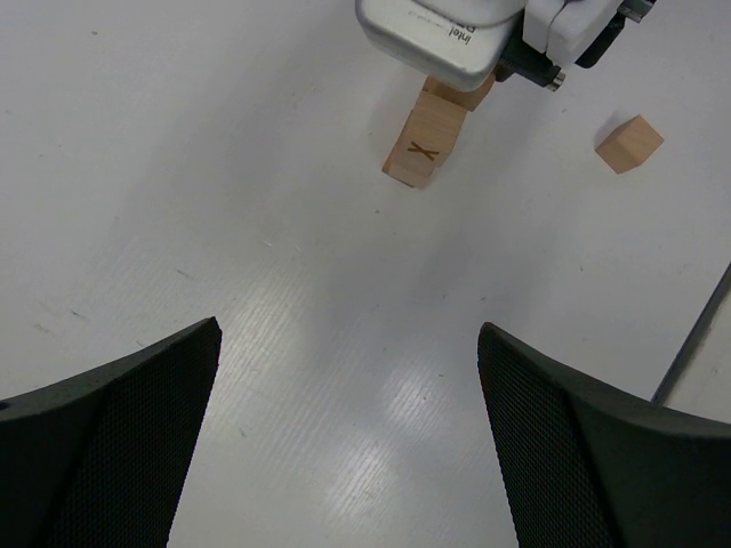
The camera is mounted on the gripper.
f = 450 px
quick check: the tan cube at column 635, row 139 left or right of the tool tip
Tell me briefly.
That's right.

